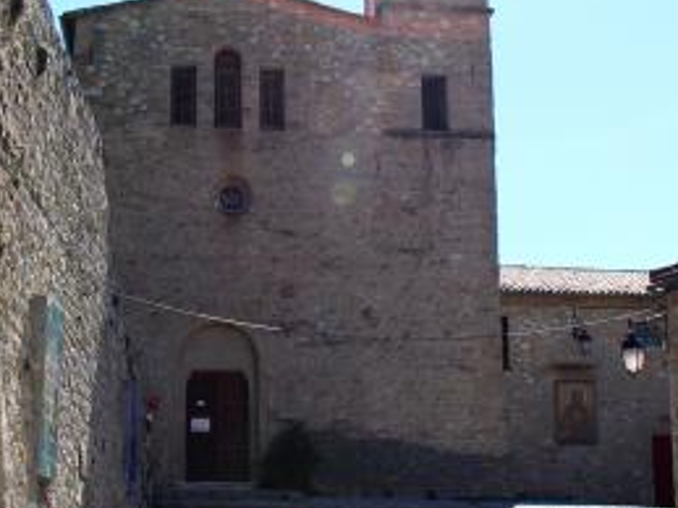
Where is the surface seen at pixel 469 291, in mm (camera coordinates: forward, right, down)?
(26835, 2337, 679)

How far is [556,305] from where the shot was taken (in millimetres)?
29851

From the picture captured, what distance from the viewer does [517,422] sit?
2887 centimetres

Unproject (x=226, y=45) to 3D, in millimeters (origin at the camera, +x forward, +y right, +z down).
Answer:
(27419, -2059, -3804)

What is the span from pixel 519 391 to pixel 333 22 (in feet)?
25.9

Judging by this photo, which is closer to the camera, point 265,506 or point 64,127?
point 64,127

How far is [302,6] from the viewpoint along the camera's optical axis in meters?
27.8

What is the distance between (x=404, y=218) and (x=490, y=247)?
164 cm

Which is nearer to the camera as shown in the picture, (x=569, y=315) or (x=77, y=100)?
(x=77, y=100)

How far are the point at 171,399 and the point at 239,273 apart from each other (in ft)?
8.40

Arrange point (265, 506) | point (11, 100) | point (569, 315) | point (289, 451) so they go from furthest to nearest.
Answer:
point (569, 315) → point (289, 451) → point (265, 506) → point (11, 100)

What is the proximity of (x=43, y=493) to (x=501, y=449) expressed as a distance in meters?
16.6

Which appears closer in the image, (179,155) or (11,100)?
(11,100)

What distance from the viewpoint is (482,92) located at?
27.8 meters

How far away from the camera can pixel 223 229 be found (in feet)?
87.0

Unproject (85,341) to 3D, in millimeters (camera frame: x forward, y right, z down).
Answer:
(13420, -2279, 787)

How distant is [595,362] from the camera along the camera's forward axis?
29401 mm

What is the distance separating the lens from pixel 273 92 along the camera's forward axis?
27.4 metres

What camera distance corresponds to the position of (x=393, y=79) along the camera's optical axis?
27.8 metres

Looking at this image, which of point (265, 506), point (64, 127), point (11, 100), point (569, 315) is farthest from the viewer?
point (569, 315)

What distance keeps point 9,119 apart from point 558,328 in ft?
69.3

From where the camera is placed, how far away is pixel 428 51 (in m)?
28.1

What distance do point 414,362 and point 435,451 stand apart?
160cm
